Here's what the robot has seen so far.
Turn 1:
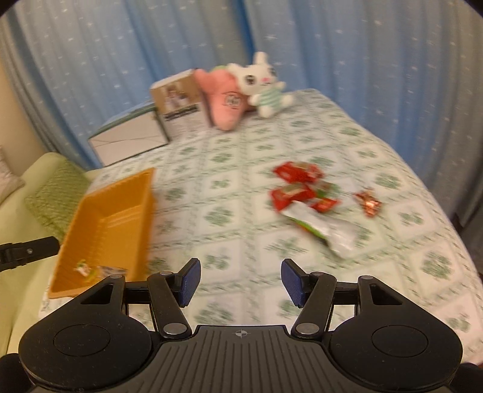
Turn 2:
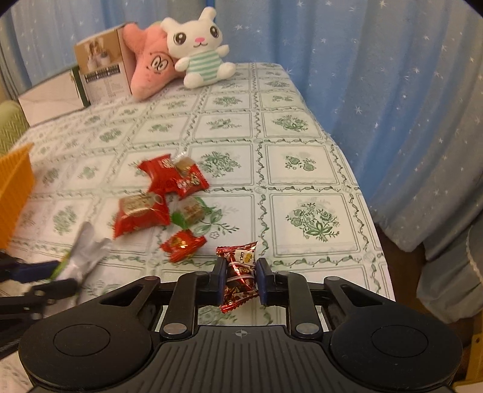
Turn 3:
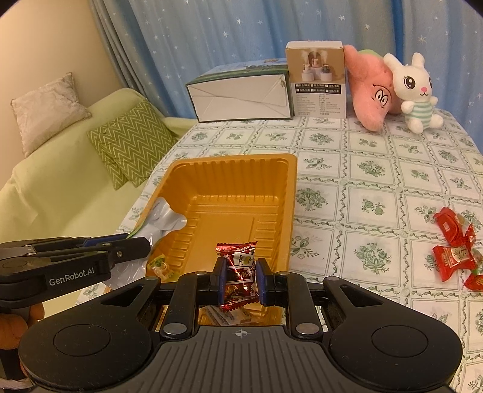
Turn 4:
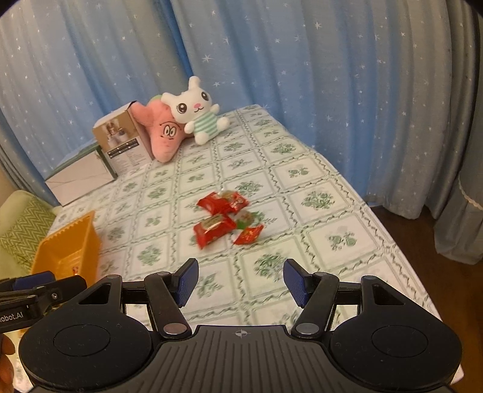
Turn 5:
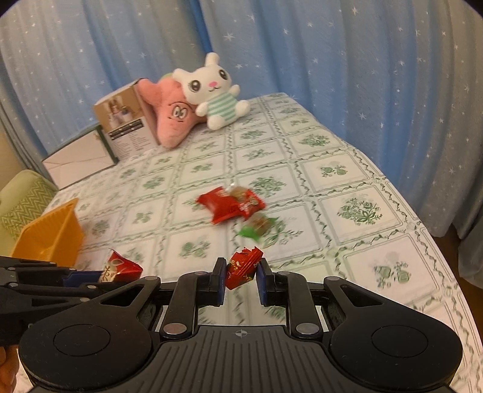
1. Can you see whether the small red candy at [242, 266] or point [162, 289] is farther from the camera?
The small red candy at [242, 266].
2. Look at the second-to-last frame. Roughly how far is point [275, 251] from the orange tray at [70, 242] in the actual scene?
47.4 centimeters.
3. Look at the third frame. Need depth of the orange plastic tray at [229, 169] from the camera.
36.6 centimeters.
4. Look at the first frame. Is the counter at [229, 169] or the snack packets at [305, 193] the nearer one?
The snack packets.
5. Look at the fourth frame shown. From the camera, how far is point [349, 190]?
35.7 centimeters.
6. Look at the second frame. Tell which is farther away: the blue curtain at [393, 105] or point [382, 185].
Point [382, 185].
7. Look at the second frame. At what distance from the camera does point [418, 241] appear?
86.4 centimeters.
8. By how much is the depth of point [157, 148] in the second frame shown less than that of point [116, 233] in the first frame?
11.9 centimeters.
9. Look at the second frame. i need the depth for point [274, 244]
20.5 centimeters.
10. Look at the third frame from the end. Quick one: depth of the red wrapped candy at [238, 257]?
14.1 centimeters.
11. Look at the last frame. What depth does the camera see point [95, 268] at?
28.4 centimeters.
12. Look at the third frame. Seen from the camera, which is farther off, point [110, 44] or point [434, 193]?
Point [110, 44].
